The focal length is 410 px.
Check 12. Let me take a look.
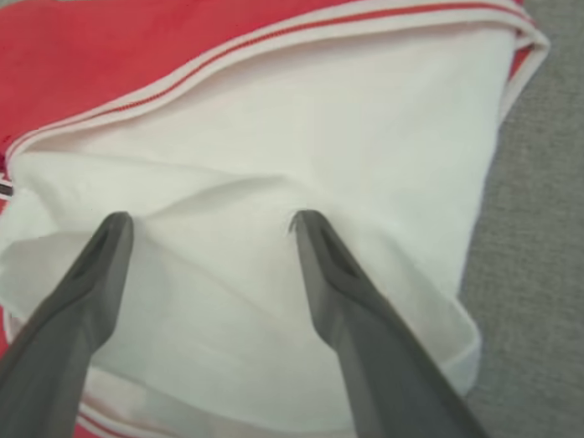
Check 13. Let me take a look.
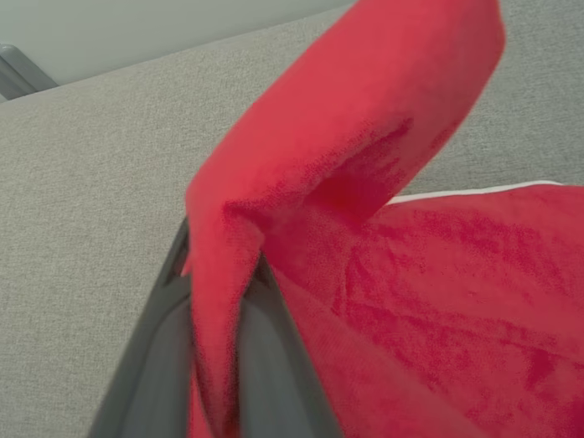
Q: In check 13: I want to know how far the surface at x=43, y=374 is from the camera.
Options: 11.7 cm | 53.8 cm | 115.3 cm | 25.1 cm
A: 25.1 cm
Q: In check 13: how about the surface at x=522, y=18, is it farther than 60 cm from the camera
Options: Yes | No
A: No
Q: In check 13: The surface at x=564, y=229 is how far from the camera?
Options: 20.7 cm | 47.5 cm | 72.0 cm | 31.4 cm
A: 20.7 cm
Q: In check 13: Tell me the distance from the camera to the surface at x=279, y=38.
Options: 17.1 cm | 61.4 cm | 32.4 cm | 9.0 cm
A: 32.4 cm
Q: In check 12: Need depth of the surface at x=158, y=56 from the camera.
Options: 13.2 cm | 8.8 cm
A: 13.2 cm
